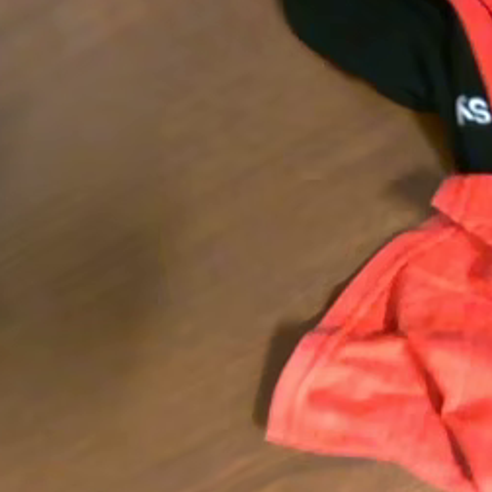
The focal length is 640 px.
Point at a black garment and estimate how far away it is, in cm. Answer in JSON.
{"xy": [368, 10], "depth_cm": 32.4}
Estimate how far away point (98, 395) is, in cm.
31.9
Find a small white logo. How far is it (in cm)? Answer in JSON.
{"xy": [471, 106], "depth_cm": 28.7}
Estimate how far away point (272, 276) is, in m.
0.316
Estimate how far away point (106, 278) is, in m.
0.332
